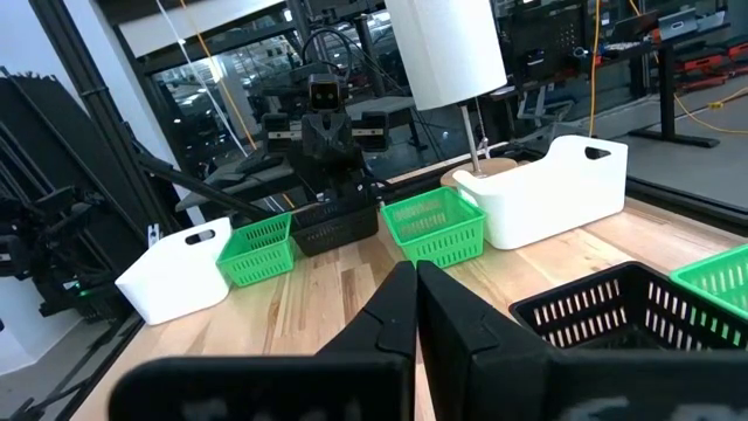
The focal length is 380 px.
With the white basket at column 562, row 192 as reference, answer right or left: where is the bright green slotted plastic basket at column 715, row 276 in the image?
right
Seen from the camera, does the bright green slotted plastic basket at column 715, row 276 appear closer or farther than the white basket at column 562, row 192?
closer
To put the bright green slotted plastic basket at column 715, row 276 at the white basket at column 562, row 192, which way in the frame must it move? Answer with up or down.
up
